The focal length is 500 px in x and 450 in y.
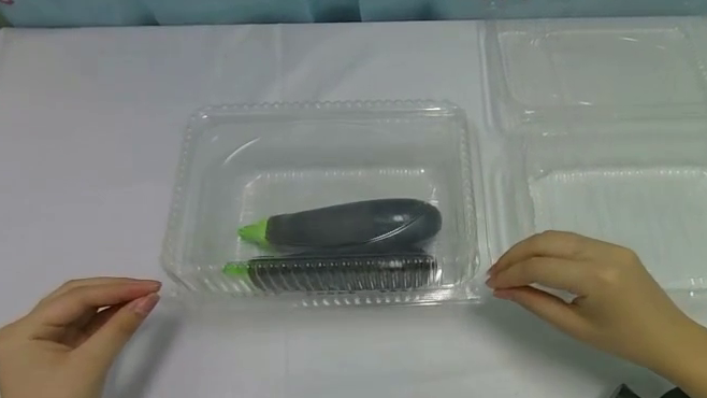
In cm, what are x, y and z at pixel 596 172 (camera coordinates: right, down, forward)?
(21.7, -2.7, 42.7)

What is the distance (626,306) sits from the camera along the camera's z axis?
0.810ft

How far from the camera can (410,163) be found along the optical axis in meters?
0.447

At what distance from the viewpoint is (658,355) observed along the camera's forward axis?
0.250 metres

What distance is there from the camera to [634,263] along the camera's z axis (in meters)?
0.264

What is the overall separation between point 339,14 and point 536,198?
0.292 m

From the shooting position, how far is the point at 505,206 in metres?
0.424

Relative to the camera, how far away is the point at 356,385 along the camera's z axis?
0.367 metres

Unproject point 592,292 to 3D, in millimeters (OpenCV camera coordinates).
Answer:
(128, 55, 251)

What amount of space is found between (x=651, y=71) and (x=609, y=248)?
0.311m

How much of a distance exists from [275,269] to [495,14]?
0.345 metres

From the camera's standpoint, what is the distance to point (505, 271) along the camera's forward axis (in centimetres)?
29.6

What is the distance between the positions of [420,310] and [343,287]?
0.066m

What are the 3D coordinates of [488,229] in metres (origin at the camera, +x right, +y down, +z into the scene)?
(0.115, 0.029, 0.416)

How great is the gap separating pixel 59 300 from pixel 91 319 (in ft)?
0.150

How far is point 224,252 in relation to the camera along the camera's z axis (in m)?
0.421

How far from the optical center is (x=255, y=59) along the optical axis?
53.1 cm
